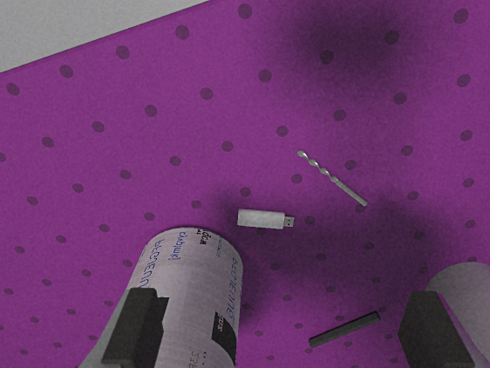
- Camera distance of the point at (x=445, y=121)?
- Roughly 207 mm.
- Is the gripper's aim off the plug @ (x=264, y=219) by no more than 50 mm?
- yes
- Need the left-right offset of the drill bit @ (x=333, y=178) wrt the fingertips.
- 38 mm to the right or so.
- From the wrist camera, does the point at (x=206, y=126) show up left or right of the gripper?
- That's left.
